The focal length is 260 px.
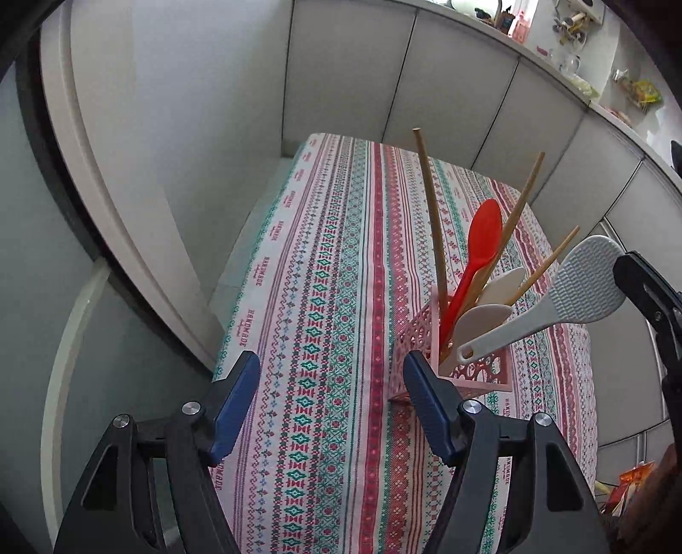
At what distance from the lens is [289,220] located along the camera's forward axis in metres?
0.36

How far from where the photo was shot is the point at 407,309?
11.88 inches

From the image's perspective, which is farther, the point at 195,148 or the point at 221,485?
the point at 195,148

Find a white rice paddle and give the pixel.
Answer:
[588, 281]

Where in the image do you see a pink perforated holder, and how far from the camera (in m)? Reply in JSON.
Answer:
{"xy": [478, 367], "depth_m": 0.205}

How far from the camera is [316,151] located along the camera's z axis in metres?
0.48

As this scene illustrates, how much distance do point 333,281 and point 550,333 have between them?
0.37 metres

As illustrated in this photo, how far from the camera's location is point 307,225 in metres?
0.36

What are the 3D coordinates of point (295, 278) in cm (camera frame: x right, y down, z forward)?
(-4.3, -1.1, 30.0)

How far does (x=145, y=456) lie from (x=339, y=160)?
1.702 ft

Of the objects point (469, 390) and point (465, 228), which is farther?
point (465, 228)

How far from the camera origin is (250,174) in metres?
0.72

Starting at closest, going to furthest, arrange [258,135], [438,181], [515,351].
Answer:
[515,351]
[438,181]
[258,135]

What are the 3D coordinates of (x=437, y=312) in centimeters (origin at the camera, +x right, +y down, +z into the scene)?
(7.7, 1.8, 18.3)

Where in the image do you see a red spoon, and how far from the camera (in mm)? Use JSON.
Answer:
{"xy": [480, 252], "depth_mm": 152}

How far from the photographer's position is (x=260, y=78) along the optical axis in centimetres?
53.5

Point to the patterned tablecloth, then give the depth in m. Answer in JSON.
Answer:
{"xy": [324, 298], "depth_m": 0.292}

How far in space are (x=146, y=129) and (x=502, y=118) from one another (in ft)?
3.67

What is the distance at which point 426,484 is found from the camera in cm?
19.4

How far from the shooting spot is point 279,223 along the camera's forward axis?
0.35m

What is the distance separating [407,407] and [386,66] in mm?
982
